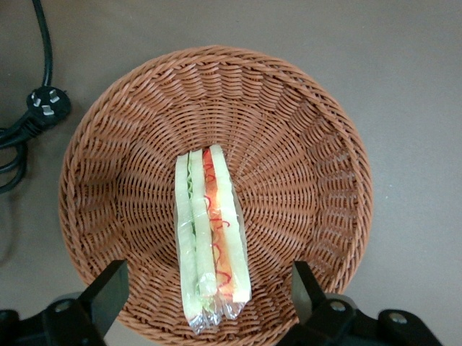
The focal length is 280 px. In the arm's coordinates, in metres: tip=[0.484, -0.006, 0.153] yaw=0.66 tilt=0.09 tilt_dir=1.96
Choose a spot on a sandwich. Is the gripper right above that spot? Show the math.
Sandwich: at (210, 231)
Where the gripper would land: (215, 238)
Offset right in the picture ≈ -0.004 m
Offset up in the picture ≈ 0.004 m
Picture right, in the arm's axes = (cos(yaw), sin(yaw)) = (cos(0.66), sin(0.66)) = (0.790, 0.613)
Picture up, in the arm's axes = (-sin(yaw), cos(yaw)) = (-0.613, 0.790)
Move = offset right · picture right + offset up · picture up = -0.004 · (0.790, 0.613) + 0.004 · (-0.613, 0.790) = (-0.006, 0.001) m
Target = tip + move = (0.484, -0.006) + (-0.006, 0.001) = (0.478, -0.005) m
Length of the move = √((-0.006)² + 0.001²) = 0.006 m
Lined up (within 0.02 m)? 0.006 < 0.02, so yes
